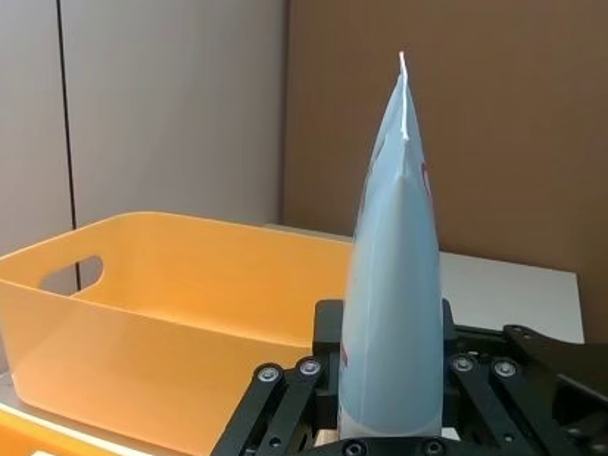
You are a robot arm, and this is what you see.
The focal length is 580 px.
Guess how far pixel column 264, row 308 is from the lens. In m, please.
around 0.600 m
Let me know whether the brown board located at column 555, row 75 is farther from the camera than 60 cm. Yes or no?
yes
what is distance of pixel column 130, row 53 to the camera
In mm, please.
around 623 mm
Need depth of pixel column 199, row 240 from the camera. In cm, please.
around 60.7 cm
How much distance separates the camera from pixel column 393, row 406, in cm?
around 13.8 cm
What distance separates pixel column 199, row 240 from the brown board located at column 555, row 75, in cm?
around 52.3 cm
